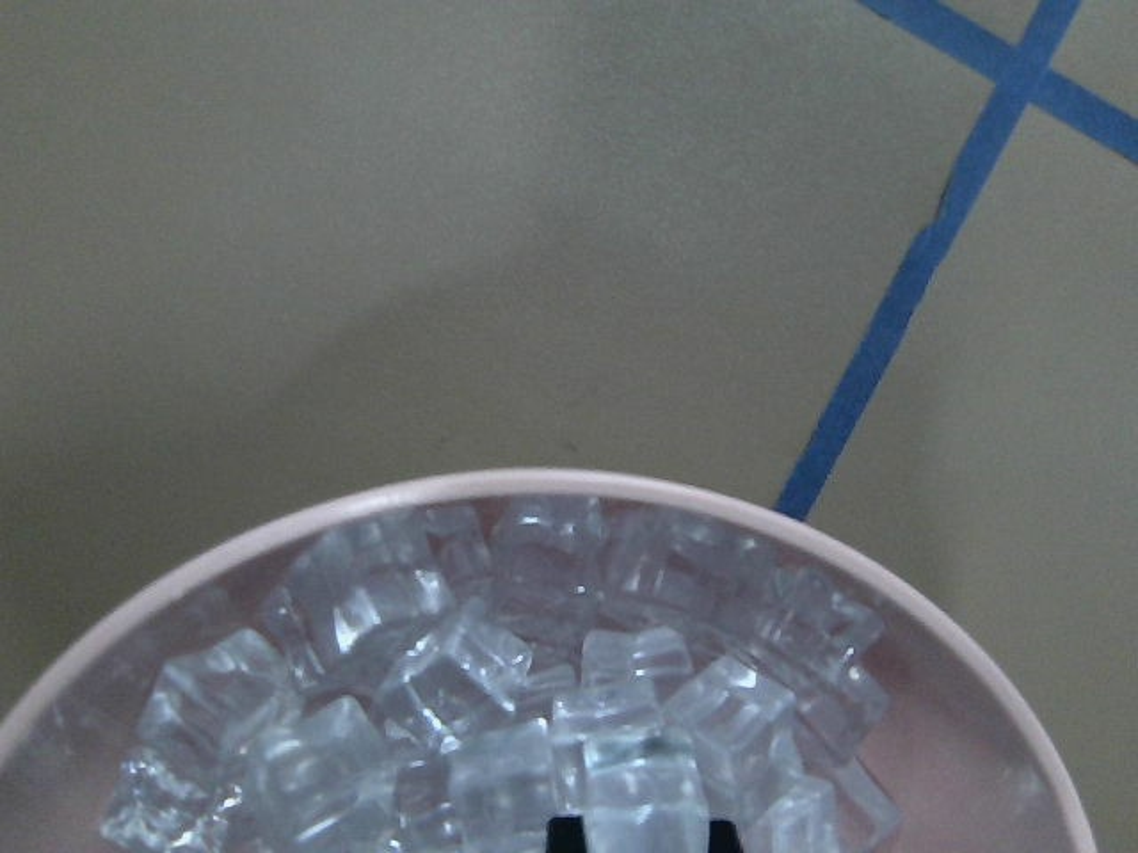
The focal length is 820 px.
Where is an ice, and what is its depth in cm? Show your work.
Location: (504, 768)
Edge pixels: (450, 790), (551, 785)
Size in the image = √((551 - 450)² + (790 - 785)²) = 101 px
Actual size ≈ 2.2 cm
Depth = focal length · actual size / size in the image = 820 · 2.2 / 101 = 17.9 cm
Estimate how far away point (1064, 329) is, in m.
0.225
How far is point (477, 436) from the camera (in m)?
0.218
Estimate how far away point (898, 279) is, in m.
0.220
